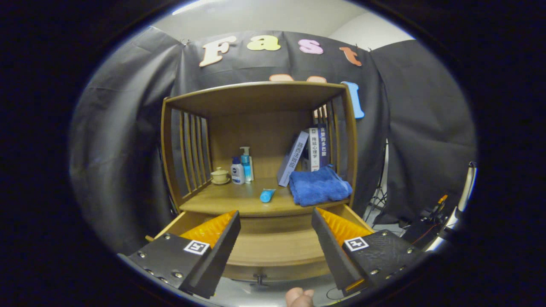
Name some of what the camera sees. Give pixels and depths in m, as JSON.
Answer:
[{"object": "wooden cabinet", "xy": [170, 141], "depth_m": 0.328}, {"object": "folded blue towel", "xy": [319, 187], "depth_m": 0.362}, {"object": "blue tube", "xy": [267, 195], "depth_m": 0.409}, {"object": "drawer", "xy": [277, 250], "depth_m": 0.306}, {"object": "small lidded cup", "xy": [220, 175], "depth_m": 0.571}, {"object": "countertop", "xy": [239, 201], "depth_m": 0.420}]

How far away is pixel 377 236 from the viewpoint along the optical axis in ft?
0.203

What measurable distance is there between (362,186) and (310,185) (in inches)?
29.78

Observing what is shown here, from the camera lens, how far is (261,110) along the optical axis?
0.595m

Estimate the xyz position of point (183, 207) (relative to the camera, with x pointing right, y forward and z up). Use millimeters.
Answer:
(-293, 343, -172)

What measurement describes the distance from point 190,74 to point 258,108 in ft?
2.071

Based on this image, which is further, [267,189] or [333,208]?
[267,189]

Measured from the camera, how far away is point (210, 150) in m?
0.643

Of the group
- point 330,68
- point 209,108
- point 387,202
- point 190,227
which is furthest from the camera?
point 387,202

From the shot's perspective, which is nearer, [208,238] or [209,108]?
[208,238]

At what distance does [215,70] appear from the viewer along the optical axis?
2.112 feet

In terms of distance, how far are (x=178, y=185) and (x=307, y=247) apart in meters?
0.435

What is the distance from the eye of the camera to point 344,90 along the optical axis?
13.33 inches

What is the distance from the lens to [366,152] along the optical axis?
80.5cm

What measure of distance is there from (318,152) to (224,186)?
42.4 centimetres

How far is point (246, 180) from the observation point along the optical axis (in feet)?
2.001

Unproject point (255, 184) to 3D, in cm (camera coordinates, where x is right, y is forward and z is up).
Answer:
(-8.9, 58.7, -12.4)

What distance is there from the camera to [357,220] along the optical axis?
28.3cm
